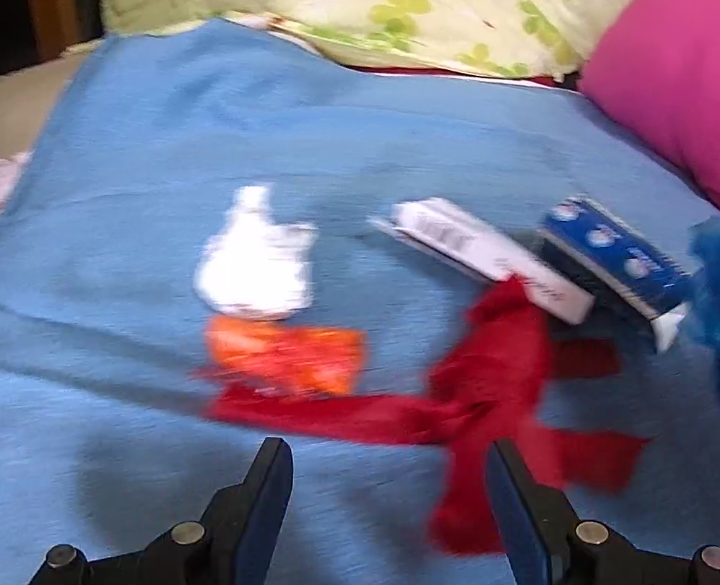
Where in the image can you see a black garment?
This photo doesn't show any black garment.
Point to the red crumpled strip.
(479, 395)
Find an orange wrapper and give the pixel.
(293, 355)
Relative to the camera, is the spot at (127, 402) farther off than the spot at (494, 50)? True or false?
false
So how far away from us is the spot at (149, 278) in this picture?
245mm
